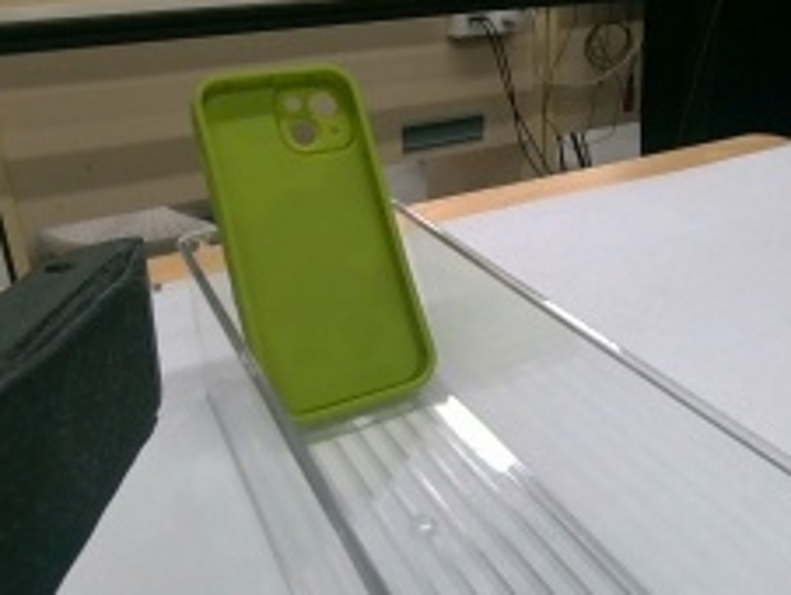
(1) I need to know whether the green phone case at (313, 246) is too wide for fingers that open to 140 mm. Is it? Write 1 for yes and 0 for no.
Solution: 0
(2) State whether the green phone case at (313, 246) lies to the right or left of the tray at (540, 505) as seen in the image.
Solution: left
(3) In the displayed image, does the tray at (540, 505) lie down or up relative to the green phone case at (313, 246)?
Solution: down
